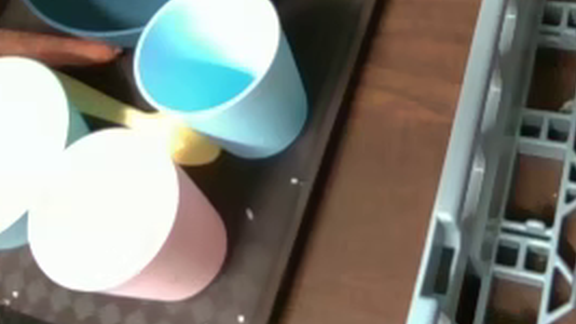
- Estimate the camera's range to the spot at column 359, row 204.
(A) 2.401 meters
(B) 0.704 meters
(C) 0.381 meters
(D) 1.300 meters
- (C)
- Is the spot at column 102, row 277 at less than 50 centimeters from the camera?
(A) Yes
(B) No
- (A)
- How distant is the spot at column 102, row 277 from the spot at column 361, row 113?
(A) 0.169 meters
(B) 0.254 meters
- (A)
